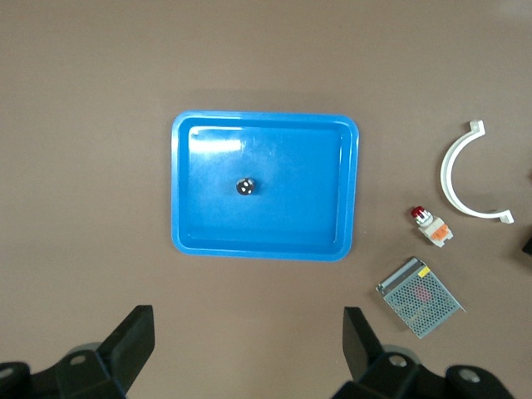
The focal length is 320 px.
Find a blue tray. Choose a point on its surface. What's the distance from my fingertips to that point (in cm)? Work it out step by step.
Where the fingertips would meet: pixel (248, 324), depth ≈ 16.4 cm
Blue tray: pixel (191, 240), depth ≈ 61.7 cm
Forward = object depth - fingertip depth = 61.7 - 16.4 = 45.3 cm
Right of the fingertips ≈ -13.7 cm
Down from the fingertips ≈ 1.0 cm
Straight-line distance = √(forward² + right² + down²) = √(45.3² + (-13.7)² + 1.0²) = 47.3 cm
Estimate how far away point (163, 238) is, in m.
0.631
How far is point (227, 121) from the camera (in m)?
0.578
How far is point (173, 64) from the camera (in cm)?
58.8
